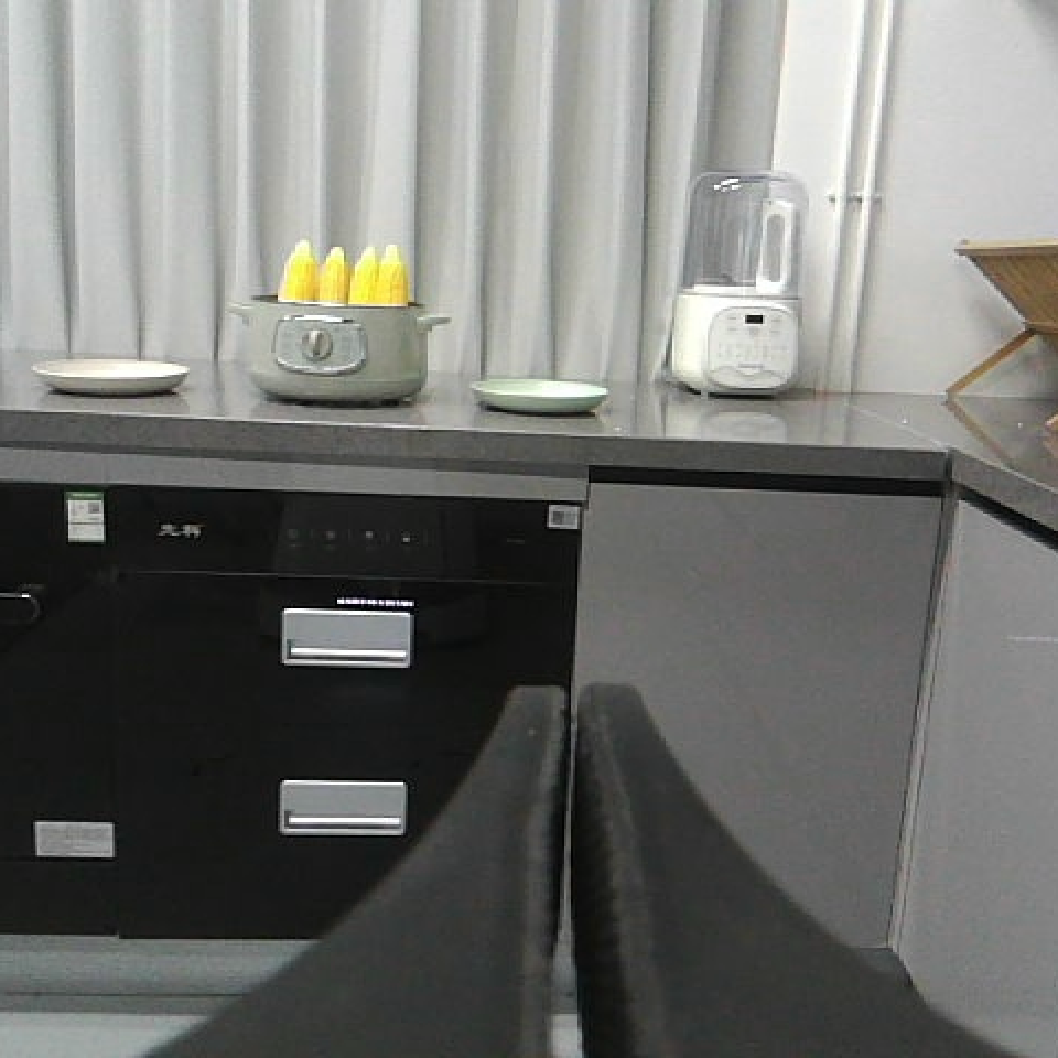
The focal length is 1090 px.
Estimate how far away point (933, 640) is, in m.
1.43
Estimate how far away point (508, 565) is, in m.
1.40
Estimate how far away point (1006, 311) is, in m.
1.99
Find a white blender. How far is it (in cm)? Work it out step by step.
Location: (737, 303)
Endpoints: (733, 390), (743, 172)
Size in the image = √((743 - 733)² + (390 - 172)²) = 218 px
Physical size ≈ 35.6 cm
Depth = focal length · physical size / size in the image = 1090 · 35.6 / 218 = 178.0 cm
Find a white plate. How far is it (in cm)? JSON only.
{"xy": [95, 375], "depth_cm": 141.5}
